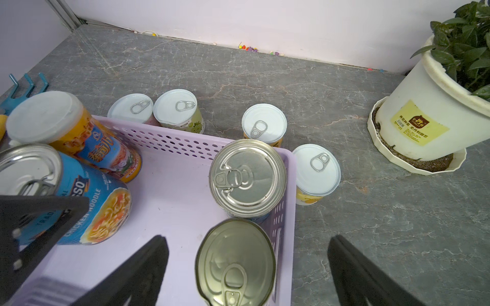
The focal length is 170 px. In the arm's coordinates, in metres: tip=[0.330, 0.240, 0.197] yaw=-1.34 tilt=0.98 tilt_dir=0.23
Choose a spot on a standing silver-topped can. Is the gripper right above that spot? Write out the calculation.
Standing silver-topped can: at (236, 262)
Spot straight below the gripper: (247, 249)
Gap right in the picture ≈ -0.009 m
Gap up in the picture ≈ -0.009 m
Picture right, in the arm's axes = (cos(yaw), sin(yaw)) = (cos(-1.34), sin(-1.34)) = (0.229, -0.973)
Picture up, in the arm's axes = (-sin(yaw), cos(yaw)) = (0.973, 0.229)
Move = gap right * picture right + gap up * picture up = -0.009 * (0.229, -0.973) + (-0.009) * (0.973, 0.229) = (-0.011, 0.007) m
Target = tip + move = (0.330, 0.240) + (-0.011, 0.007) = (0.319, 0.247) m
Length of the move = sqrt((-0.011)^2 + 0.007^2) = 0.013 m
Lined up (within 0.02 m)? 0.013 < 0.02, so yes
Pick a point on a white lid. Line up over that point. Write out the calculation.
White lid: at (46, 117)
Spot straight below the gripper: (247, 249)
Gap right in the picture ≈ -0.214 m
Gap up in the picture ≈ 0.113 m
Picture right, in the arm's axes = (cos(yaw), sin(yaw)) = (cos(-1.34), sin(-1.34)) = (0.229, -0.973)
Picture up, in the arm's axes = (-sin(yaw), cos(yaw)) = (0.973, 0.229)
Move = gap right * picture right + gap up * picture up = -0.214 * (0.229, -0.973) + 0.113 * (0.973, 0.229) = (0.061, 0.234) m
Target = tip + move = (0.330, 0.240) + (0.061, 0.234) = (0.391, 0.474) m
Length of the move = sqrt(0.061^2 + 0.234^2) = 0.242 m
Lined up before the move (within 0.02 m)? 0.242 >= 0.02, so no
